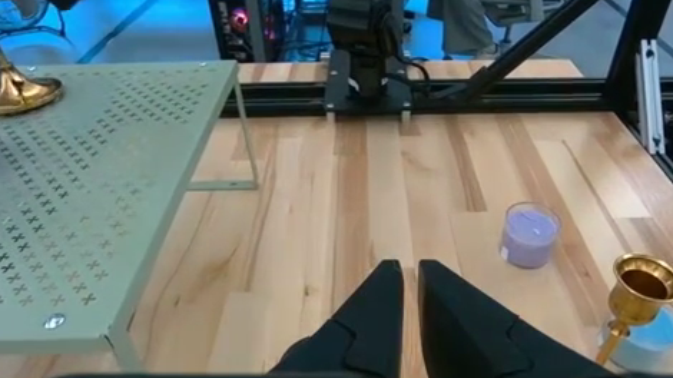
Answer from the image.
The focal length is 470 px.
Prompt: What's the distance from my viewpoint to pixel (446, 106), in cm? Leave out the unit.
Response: 67.4

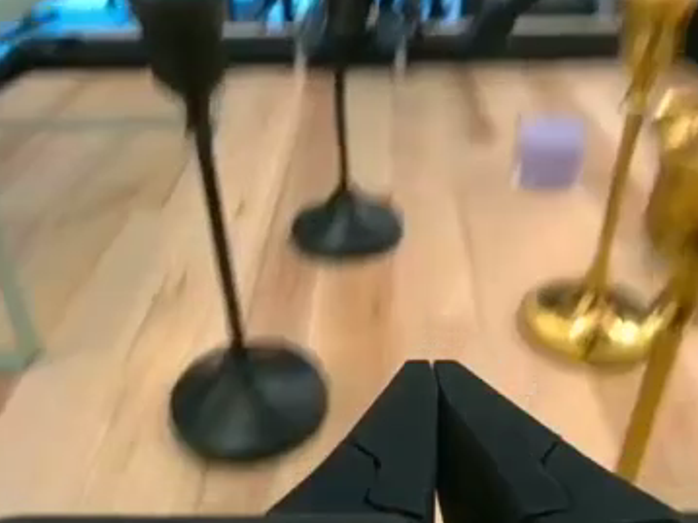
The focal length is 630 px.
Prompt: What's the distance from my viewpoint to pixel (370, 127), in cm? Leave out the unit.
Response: 55.0

